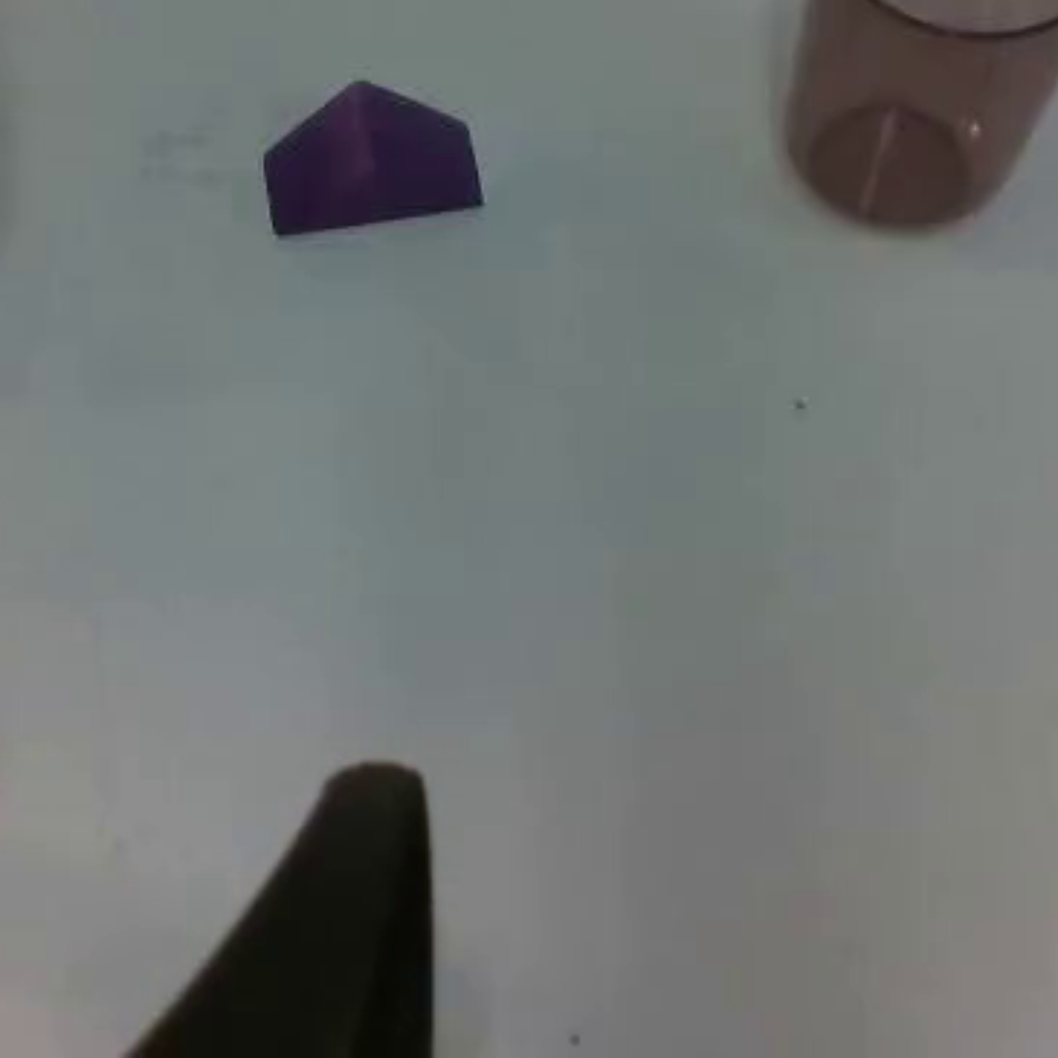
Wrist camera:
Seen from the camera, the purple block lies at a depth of 466 mm.
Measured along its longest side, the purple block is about 59 mm.
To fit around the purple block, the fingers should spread 38 mm.
